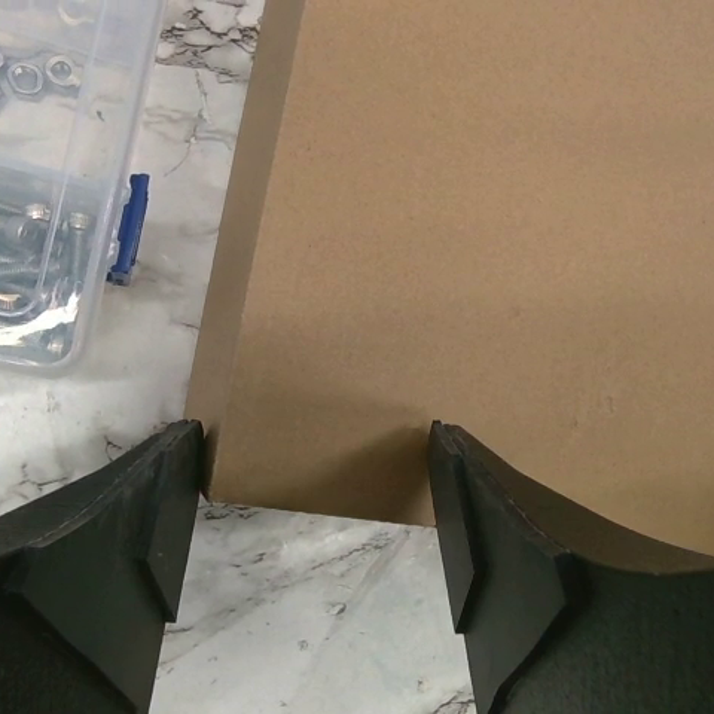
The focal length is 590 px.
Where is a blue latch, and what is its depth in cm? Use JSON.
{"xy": [134, 211], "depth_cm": 15.0}
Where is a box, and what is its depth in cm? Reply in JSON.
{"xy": [2, 104], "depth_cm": 17.1}
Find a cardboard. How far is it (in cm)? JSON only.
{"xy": [507, 219], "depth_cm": 16.4}
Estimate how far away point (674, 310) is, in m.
0.18
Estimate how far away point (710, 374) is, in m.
0.19
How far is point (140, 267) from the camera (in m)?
0.19
